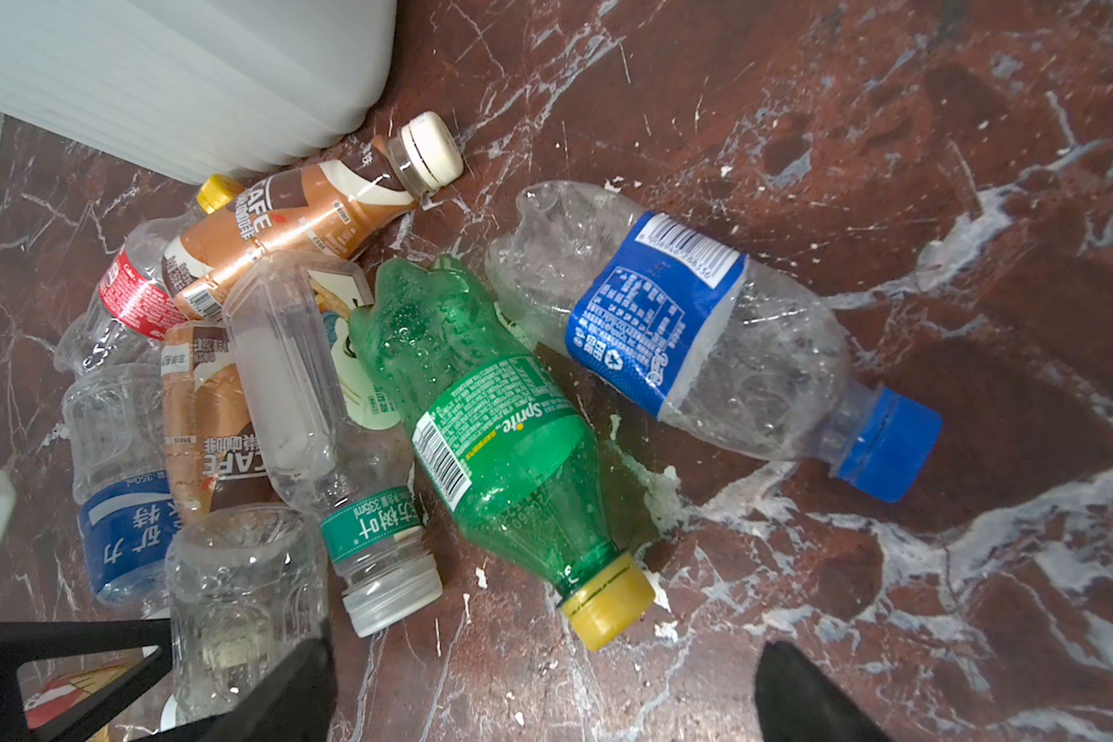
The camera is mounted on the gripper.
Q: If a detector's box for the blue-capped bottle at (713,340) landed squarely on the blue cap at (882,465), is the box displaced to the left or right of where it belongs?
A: right
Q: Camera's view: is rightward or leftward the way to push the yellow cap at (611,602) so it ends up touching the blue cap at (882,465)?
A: rightward
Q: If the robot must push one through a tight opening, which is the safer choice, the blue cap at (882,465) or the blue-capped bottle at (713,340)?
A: the blue cap
